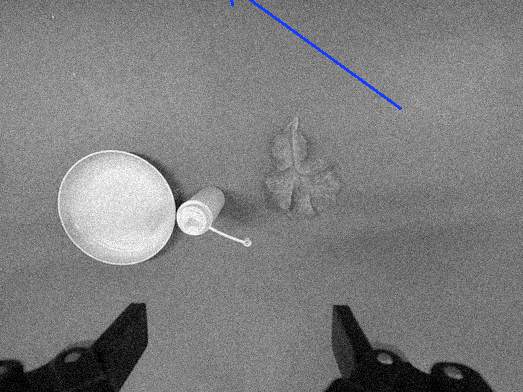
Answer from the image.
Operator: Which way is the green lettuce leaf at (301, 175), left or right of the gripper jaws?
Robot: Right
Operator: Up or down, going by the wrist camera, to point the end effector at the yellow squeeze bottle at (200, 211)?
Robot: Up
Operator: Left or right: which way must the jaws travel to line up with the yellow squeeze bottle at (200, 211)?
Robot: Left
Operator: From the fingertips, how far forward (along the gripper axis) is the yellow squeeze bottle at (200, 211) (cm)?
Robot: About 24.3cm
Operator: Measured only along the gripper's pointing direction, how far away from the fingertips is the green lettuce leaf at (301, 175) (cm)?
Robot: About 37.6cm
